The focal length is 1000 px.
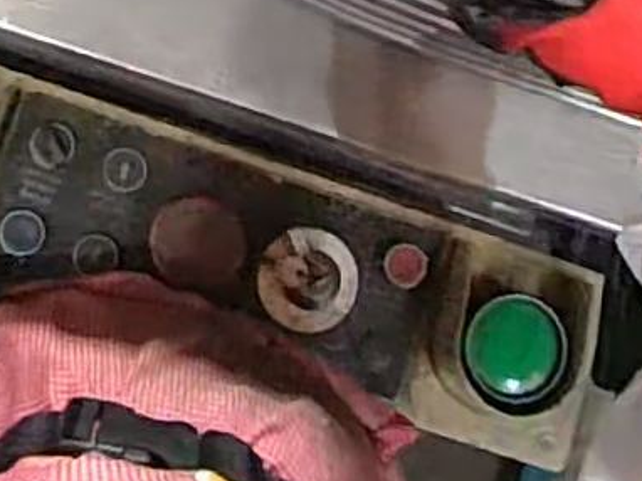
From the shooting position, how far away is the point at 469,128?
0.567m

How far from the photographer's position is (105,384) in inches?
17.67

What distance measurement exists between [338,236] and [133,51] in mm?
227

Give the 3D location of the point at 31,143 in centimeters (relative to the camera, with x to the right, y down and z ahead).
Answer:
(-19.0, -6.3, 63.7)

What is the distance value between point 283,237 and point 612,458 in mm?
289

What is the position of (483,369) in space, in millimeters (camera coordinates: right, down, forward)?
(107, 85, 709)

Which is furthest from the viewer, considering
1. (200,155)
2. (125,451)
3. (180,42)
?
(200,155)

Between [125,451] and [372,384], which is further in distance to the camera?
[372,384]

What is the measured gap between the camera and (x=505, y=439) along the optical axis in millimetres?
712

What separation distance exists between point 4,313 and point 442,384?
0.328m

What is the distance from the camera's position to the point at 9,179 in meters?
0.633

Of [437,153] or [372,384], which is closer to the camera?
[437,153]

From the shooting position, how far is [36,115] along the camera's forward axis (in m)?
0.638

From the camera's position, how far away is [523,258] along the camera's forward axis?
0.742 meters

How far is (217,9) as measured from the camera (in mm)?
532

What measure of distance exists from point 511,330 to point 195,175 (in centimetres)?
23.9

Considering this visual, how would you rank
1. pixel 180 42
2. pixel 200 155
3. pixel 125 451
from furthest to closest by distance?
1. pixel 200 155
2. pixel 180 42
3. pixel 125 451

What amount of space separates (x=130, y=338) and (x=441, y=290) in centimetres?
27.7

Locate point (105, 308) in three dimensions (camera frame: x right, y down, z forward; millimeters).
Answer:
(-116, 37, 533)

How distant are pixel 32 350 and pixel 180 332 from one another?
91 mm

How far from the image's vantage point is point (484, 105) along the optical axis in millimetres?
568

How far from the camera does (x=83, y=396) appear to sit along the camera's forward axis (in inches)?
17.29
